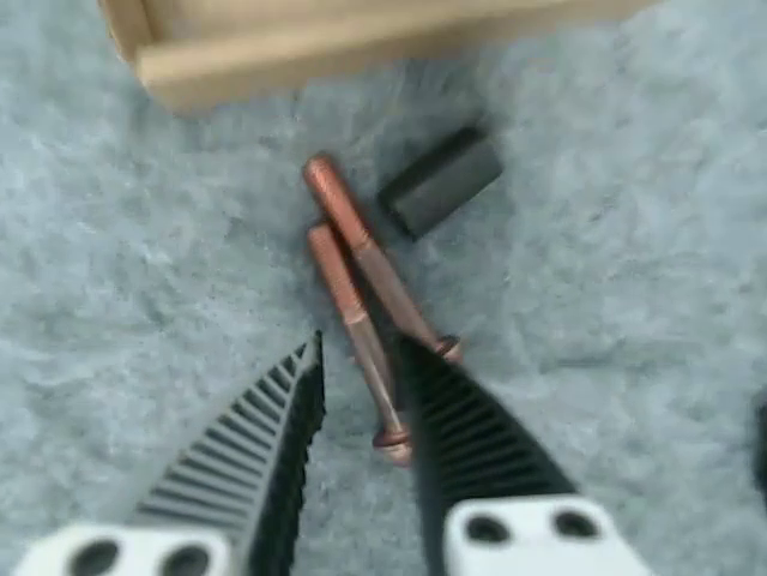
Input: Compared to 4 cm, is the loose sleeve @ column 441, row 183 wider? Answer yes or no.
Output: no
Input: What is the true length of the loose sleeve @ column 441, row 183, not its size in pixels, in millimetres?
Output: Approximately 33 mm.
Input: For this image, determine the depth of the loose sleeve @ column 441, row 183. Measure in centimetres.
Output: That's 14.0 cm.
